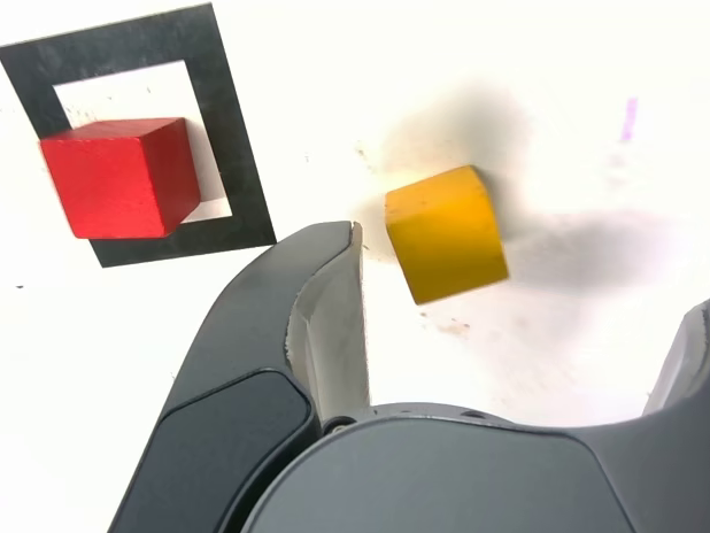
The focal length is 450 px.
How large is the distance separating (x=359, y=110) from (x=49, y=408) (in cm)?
27.2

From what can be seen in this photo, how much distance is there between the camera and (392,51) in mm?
178

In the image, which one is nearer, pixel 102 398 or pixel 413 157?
pixel 413 157

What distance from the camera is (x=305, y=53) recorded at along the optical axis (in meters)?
0.180

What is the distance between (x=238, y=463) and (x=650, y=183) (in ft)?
0.684

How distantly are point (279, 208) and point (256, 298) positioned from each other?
0.128 metres

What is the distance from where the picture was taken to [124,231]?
0.179m

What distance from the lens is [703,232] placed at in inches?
8.06

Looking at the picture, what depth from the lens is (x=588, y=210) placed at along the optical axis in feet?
0.666

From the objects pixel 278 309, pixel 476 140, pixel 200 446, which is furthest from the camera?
pixel 476 140

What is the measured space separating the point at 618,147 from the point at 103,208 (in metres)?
0.213

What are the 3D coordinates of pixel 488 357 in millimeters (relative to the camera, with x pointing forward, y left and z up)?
(246, -74, -50)

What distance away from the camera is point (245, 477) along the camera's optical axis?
2.34 inches

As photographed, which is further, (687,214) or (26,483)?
(26,483)

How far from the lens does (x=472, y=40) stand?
0.174m

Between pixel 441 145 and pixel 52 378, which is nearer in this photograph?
pixel 441 145

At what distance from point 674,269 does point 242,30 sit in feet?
0.733

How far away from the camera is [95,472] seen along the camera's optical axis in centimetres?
31.5

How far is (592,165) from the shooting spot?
0.635ft

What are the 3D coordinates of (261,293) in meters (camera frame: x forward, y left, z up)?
(0.091, 0.019, -0.005)

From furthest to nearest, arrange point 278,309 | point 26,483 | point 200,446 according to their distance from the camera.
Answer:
1. point 26,483
2. point 278,309
3. point 200,446

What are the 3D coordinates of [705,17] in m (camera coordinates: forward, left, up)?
(0.166, -0.130, 0.092)

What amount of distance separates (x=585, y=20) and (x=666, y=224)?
10.0 centimetres
